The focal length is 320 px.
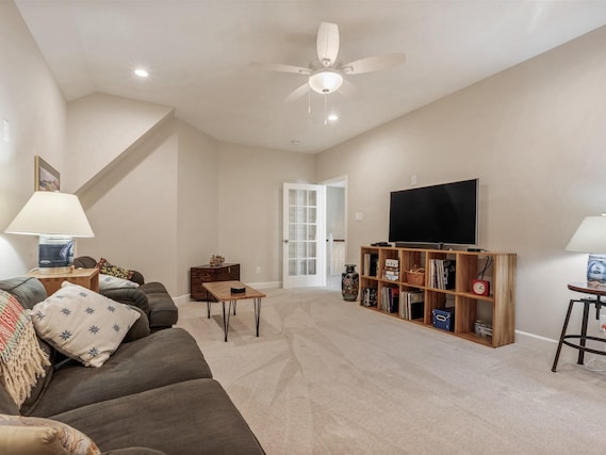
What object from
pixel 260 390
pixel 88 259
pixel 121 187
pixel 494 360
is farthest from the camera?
pixel 121 187

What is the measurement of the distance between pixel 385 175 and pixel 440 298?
193 cm

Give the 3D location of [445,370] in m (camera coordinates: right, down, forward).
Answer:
(1.09, 1.09, 2.43)

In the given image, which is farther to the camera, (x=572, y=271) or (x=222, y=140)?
(x=222, y=140)

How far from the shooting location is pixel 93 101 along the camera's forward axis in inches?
143

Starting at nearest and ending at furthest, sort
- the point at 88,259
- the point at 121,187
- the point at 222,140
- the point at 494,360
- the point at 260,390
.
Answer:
the point at 260,390 → the point at 494,360 → the point at 88,259 → the point at 121,187 → the point at 222,140

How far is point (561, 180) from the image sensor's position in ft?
9.09

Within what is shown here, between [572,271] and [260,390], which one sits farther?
[572,271]

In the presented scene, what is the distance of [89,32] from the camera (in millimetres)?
2462

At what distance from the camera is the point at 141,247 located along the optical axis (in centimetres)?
422

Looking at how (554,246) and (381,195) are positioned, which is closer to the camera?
(554,246)

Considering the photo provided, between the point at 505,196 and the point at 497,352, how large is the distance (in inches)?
58.5

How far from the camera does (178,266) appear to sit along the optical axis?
175 inches

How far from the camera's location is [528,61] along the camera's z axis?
2972 millimetres

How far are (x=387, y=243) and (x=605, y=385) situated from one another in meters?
2.55

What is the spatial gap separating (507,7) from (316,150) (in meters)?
4.18

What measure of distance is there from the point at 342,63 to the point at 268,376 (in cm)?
251

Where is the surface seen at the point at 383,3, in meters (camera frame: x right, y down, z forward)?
(0.56, -1.55, 2.19)

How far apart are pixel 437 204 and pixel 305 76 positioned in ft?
6.73

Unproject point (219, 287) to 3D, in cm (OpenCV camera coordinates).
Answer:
(-95, 68, 357)

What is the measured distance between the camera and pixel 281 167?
617cm

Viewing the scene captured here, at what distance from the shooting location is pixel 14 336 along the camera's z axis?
1.14 metres

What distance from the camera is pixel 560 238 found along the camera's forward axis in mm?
2764
